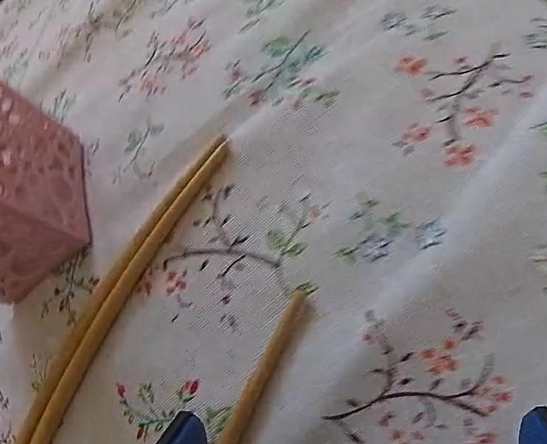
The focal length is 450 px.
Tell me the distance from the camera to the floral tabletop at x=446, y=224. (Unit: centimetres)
roughly 13.9 centimeters
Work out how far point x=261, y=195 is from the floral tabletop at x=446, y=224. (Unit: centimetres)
roughly 6.7 centimeters
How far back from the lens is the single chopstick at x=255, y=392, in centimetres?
roughly 14.1 centimeters
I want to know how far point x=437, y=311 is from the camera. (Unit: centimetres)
roughly 13.0 centimeters
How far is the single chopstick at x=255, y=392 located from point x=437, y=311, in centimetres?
roughly 6.5 centimeters
